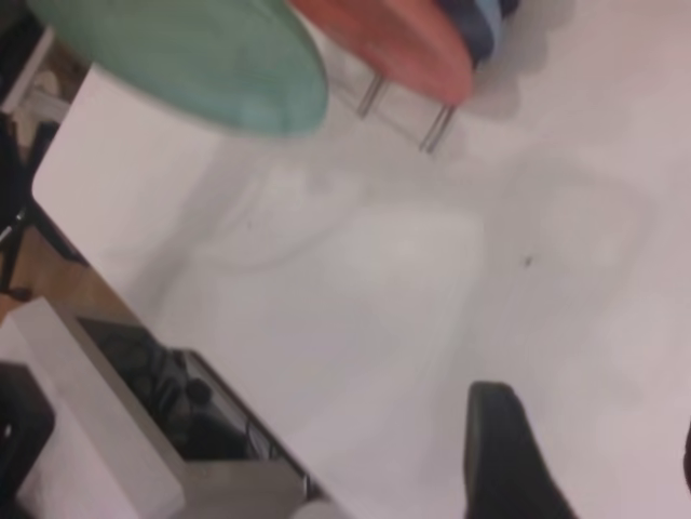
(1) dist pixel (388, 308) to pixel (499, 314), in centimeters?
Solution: 9.4 cm
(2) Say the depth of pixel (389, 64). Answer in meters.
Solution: 0.525 m
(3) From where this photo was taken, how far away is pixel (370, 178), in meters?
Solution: 0.569 m
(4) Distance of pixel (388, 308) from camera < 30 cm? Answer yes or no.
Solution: No
